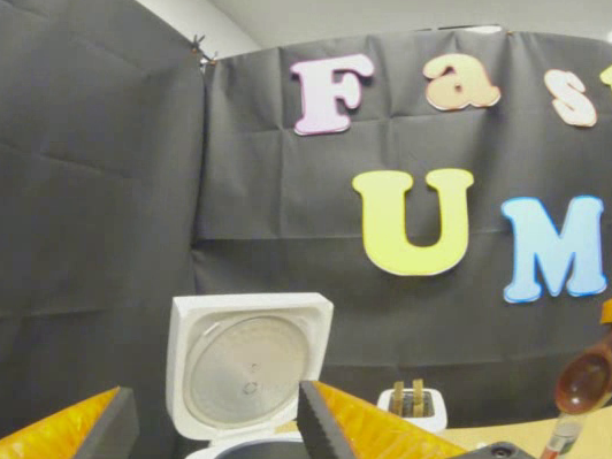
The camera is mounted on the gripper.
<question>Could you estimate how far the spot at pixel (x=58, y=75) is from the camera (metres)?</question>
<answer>0.692 metres.</answer>
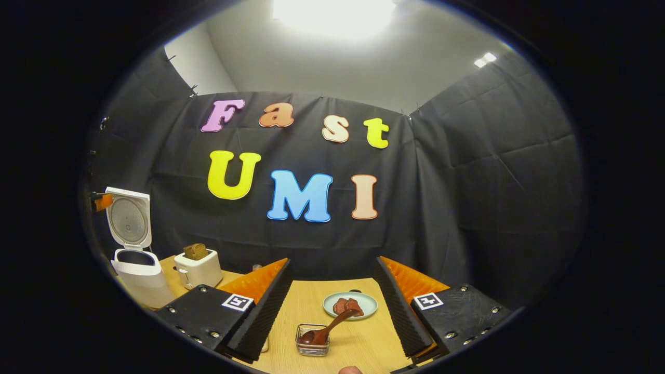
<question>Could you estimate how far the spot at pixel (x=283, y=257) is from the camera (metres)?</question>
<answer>0.842 metres.</answer>
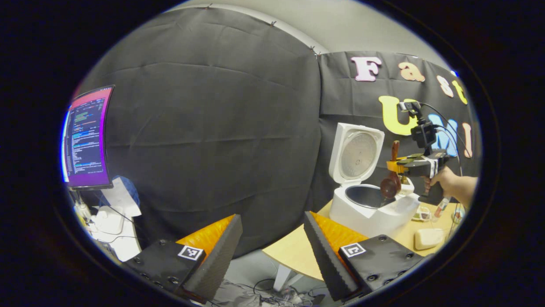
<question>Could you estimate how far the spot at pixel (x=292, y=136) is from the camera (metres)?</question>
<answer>0.964 metres.</answer>
